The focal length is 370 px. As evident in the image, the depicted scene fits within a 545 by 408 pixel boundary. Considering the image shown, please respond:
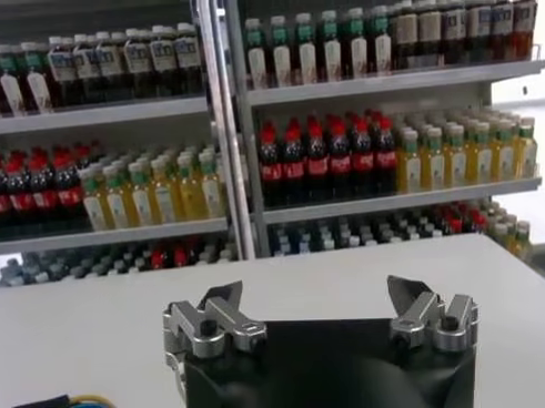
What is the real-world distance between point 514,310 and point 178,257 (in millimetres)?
988

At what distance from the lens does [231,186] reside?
100.8cm

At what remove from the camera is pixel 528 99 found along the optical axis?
145.7 centimetres

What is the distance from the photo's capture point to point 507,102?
1388 millimetres

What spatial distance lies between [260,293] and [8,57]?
1.053 metres

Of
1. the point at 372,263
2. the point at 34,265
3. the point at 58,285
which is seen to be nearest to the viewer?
the point at 372,263

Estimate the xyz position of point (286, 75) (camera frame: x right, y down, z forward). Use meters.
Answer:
(0.044, -0.372, 1.075)

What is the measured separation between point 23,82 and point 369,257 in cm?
109.8

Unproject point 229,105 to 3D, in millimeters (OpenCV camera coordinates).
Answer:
(-109, -253, 967)

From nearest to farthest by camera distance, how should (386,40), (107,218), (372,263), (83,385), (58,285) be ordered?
1. (83,385)
2. (372,263)
3. (58,285)
4. (386,40)
5. (107,218)

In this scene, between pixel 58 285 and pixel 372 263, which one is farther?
pixel 58 285

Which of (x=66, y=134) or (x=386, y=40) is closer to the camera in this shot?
(x=386, y=40)

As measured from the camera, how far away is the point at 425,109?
4.545ft

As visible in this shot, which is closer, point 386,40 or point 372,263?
point 372,263

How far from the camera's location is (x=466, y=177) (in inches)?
43.21

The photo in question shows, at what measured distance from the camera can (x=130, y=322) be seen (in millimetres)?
531

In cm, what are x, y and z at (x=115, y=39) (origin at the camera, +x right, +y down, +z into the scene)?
(-44.5, -47.2, 110.2)

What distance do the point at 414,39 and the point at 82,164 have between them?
1.076 meters

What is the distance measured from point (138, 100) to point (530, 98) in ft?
5.003

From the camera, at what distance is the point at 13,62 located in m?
1.108

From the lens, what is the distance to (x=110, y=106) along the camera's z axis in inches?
43.33

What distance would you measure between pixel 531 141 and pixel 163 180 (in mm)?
1126

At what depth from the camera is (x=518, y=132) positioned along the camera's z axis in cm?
106.0
